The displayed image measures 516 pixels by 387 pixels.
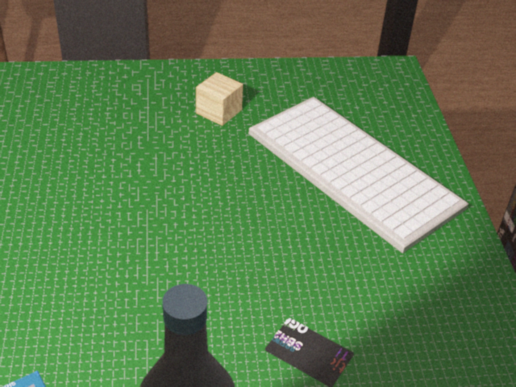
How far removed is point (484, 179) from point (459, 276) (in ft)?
4.850

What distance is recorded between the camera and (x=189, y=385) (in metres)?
0.542

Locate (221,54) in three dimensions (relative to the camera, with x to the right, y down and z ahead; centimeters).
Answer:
(-13.4, -50.7, 277.6)

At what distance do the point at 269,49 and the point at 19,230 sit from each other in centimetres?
197.6

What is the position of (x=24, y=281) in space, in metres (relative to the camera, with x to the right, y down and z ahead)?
(-0.275, 0.104, 0.898)

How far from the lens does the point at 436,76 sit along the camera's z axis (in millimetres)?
2738

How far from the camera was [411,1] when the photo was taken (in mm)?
2267

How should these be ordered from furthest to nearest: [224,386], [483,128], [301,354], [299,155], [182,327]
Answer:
1. [483,128]
2. [299,155]
3. [301,354]
4. [224,386]
5. [182,327]

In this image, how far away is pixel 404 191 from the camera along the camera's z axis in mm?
1022

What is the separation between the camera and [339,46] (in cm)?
285.6

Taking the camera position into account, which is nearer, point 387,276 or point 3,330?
point 3,330

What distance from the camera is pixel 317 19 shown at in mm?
2991

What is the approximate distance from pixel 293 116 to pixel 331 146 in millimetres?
85

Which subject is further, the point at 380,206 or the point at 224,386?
the point at 380,206

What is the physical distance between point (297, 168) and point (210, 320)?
0.931ft

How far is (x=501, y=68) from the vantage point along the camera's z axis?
2.802 m

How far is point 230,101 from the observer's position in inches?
44.16
